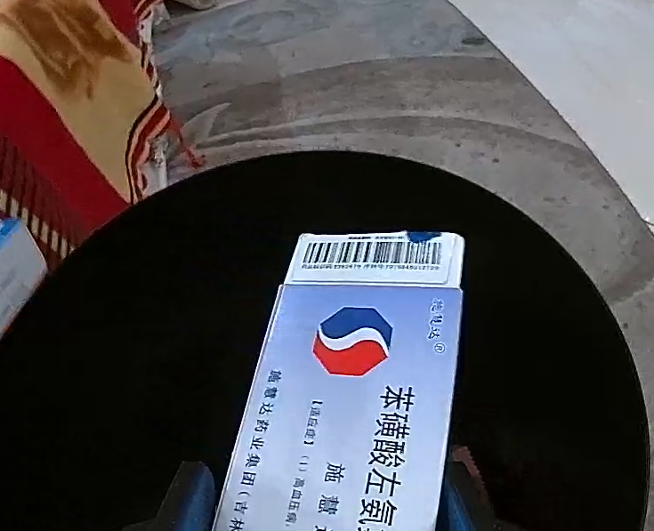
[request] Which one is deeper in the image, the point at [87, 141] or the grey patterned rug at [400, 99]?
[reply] grey patterned rug at [400, 99]
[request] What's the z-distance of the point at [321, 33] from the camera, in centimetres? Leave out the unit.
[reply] 111.4
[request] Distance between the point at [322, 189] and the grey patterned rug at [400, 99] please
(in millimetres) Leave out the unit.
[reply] 805
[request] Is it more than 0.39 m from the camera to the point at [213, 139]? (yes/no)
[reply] Yes.
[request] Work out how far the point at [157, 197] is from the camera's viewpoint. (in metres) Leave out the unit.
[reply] 0.194
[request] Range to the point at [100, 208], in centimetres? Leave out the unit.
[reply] 38.3
